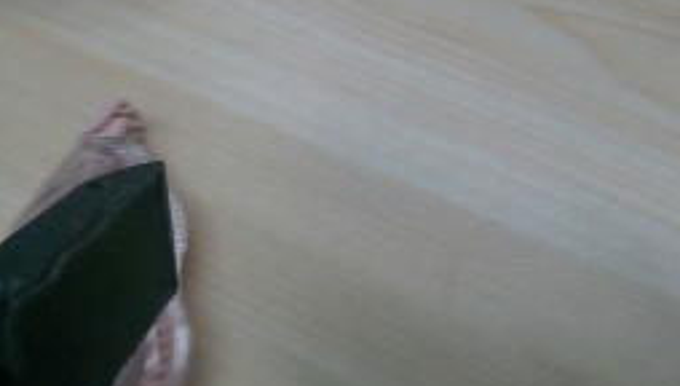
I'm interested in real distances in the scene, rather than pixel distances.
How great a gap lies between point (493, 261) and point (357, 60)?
7.0cm

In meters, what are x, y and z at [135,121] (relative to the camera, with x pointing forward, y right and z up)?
(0.167, -0.057, 0.020)

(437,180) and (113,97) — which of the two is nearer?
(437,180)

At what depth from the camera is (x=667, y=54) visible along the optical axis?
15.2cm

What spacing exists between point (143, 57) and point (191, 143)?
0.122 ft

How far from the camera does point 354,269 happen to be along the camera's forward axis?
13.9cm

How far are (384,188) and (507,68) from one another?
0.050m

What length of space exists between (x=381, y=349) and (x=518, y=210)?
0.046 metres

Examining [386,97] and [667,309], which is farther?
[386,97]

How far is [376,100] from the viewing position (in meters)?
0.159

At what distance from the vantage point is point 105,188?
0.260 feet

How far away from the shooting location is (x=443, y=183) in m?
0.145

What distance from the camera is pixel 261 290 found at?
5.52 inches

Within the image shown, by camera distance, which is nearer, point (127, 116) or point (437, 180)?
point (437, 180)

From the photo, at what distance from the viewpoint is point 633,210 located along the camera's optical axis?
13.4 cm

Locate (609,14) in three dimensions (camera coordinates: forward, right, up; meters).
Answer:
(0.161, 0.079, 0.052)

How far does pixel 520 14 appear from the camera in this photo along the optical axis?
0.165m

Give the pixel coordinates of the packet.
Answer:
(100, 162)
